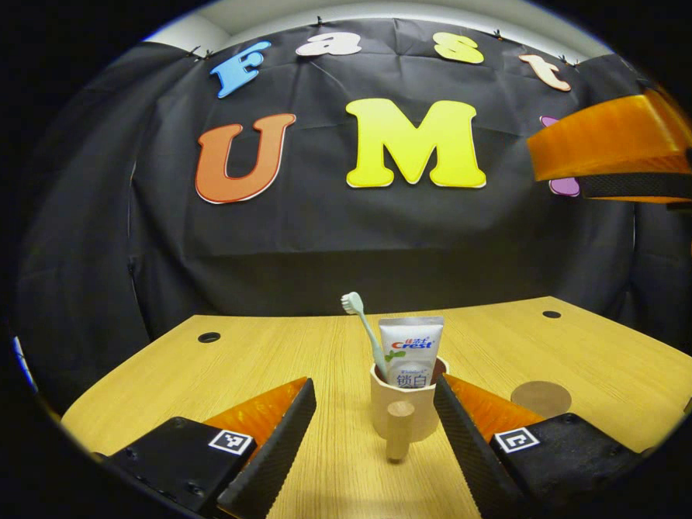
Which one's further back, the beige cup at 385,394 or the round brown coaster at 541,396?
A. the round brown coaster B. the beige cup
A. the round brown coaster
Can you tell how far the toothbrush at 351,301 is from the camera?
A. 0.201 m B. 0.099 m
A. 0.201 m
For a 0.07 m opening, is the white toothpaste tube at 410,333 narrow enough?
A. No B. Yes
B. Yes
